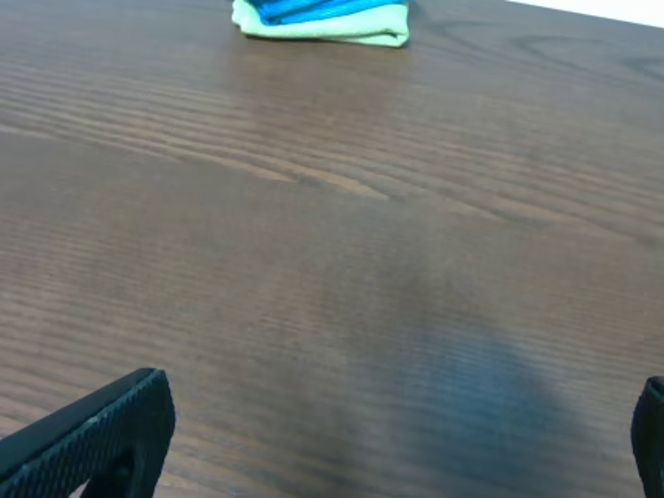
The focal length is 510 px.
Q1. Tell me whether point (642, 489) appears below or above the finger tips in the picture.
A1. below

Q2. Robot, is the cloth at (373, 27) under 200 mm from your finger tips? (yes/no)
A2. no

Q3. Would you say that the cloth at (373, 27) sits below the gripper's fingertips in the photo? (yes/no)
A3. no

